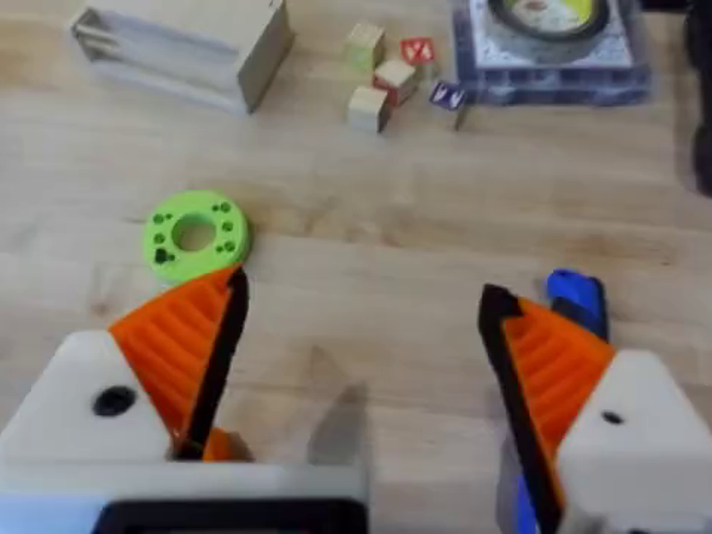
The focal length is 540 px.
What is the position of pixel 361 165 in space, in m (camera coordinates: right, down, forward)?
(0.005, -0.095, 0.505)

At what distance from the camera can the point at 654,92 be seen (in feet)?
1.762

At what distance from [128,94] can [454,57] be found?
1.070 feet

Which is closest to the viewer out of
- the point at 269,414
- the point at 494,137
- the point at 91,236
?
the point at 269,414

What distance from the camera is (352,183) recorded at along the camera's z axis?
1.634 ft

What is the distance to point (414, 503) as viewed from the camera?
38.9 centimetres

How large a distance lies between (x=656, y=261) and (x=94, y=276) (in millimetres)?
479

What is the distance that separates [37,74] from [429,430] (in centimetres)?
52.1

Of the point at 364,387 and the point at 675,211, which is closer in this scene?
the point at 364,387

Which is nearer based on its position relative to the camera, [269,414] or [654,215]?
[269,414]

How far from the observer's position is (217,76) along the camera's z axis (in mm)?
530

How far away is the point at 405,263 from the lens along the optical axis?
0.464 metres

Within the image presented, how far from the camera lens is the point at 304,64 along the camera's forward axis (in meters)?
0.558

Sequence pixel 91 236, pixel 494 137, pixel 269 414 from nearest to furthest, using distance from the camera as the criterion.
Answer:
1. pixel 269 414
2. pixel 91 236
3. pixel 494 137

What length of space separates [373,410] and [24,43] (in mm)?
529

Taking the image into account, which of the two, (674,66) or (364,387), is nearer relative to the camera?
(364,387)

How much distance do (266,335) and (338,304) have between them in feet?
0.210

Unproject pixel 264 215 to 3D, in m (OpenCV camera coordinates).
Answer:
(-0.082, -0.046, 0.485)

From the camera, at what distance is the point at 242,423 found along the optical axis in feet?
1.355

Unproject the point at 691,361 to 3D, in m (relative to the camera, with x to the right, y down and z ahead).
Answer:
(0.264, 0.074, 0.427)

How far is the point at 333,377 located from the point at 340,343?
2.8 centimetres

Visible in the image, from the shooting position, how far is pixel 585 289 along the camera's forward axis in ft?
1.358

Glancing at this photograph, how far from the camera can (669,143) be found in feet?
1.677
